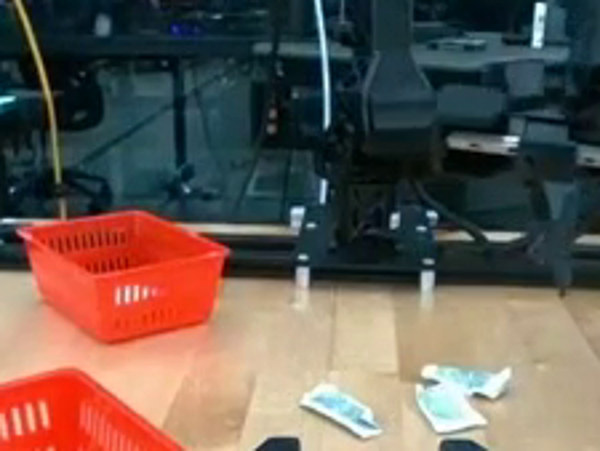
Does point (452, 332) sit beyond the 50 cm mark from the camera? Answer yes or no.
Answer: Yes
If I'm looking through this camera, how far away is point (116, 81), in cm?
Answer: Depth: 347.8 cm.
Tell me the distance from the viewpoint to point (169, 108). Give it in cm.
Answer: I'd say 349.9 cm.
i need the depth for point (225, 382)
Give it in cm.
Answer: I'd say 55.1 cm.
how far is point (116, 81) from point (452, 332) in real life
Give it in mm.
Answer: It comes to 3022 mm.
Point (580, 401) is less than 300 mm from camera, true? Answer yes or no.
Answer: No
